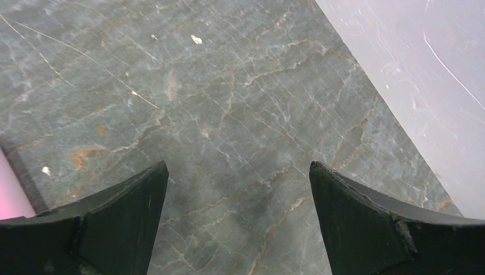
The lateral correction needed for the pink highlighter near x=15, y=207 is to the left.
